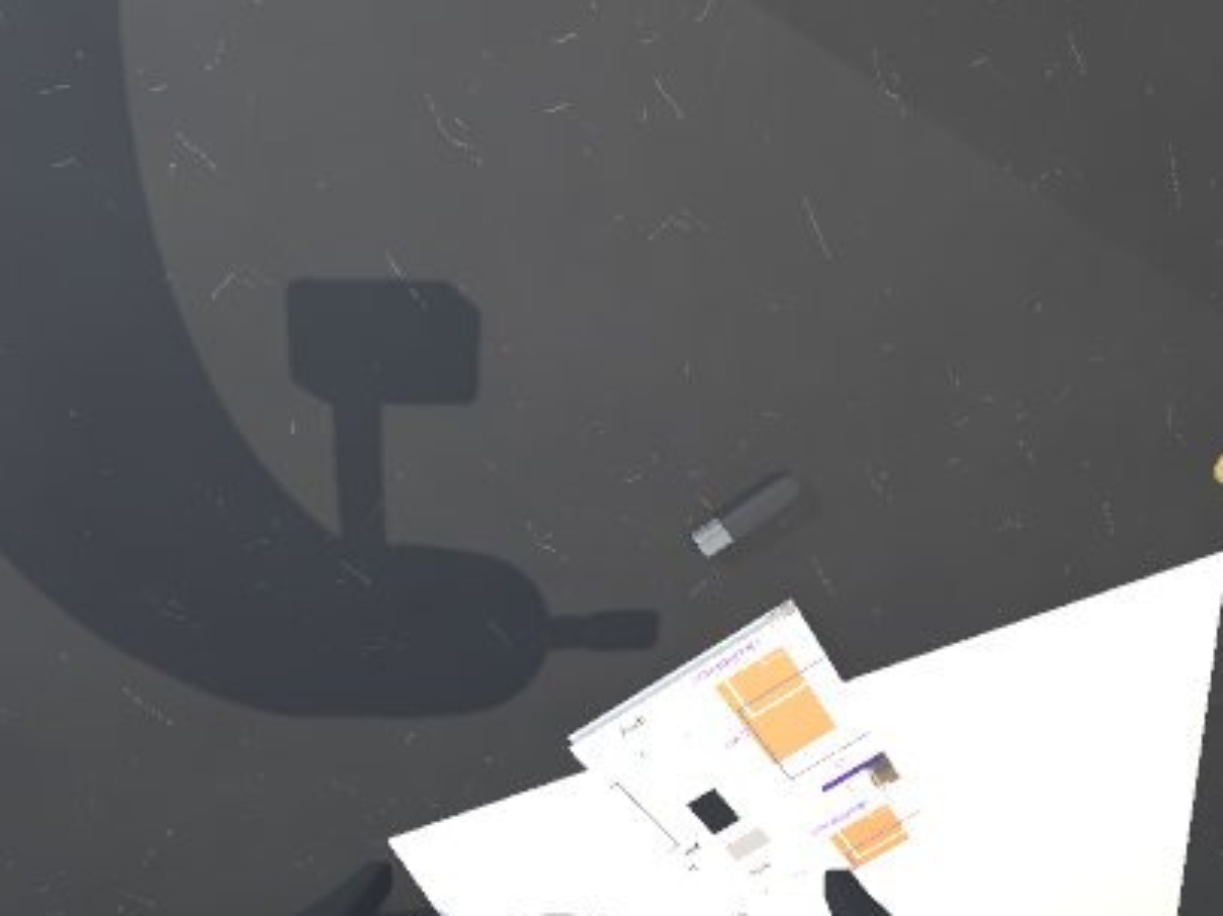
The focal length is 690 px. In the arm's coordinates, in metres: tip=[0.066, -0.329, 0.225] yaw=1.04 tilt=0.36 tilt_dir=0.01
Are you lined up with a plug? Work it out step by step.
Plug: at (748, 514)
Where the gripper would land: (568, 538)
Error right in the image ≈ 0.082 m
Error up in the image ≈ 0.012 m
Image right, in the arm's axes = (cos(yaw), sin(yaw)) = (cos(1.04), sin(1.04)) = (0.506, 0.862)
Image up, in the arm's axes = (-sin(yaw), cos(yaw)) = (-0.862, 0.506)
Move = error right × image right + error up × image up = 0.082 × (0.506, 0.862) + 0.012 × (-0.862, 0.506) = (0.031, 0.077) m
New position = tip + move = (0.066, -0.329) + (0.031, 0.077) = (0.097, -0.252) m
Length of the move = √(0.031² + 0.077²) = 0.083 m
Lined up (within 0.02 m)? 0.083 ≥ 0.02, so no
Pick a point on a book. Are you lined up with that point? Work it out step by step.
Book: at (754, 768)
Where the gripper would land: (568, 538)
Error right in the image ≈ 0.096 m
Error up in the image ≈ -0.144 m
Image right, in the arm's axes = (cos(yaw), sin(yaw)) = (cos(1.04), sin(1.04)) = (0.506, 0.862)
Image up, in the arm's axes = (-sin(yaw), cos(yaw)) = (-0.862, 0.506)
Move = error right × image right + error up × image up = 0.096 × (0.506, 0.862) + (-0.144) × (-0.862, 0.506) = (0.173, 0.010) m
New position = tip + move = (0.066, -0.329) + (0.173, 0.010) = (0.239, -0.319) m
Length of the move = √(0.173² + 0.010²) = 0.173 m
Lined up (within 0.02 m)? 0.173 ≥ 0.02, so no
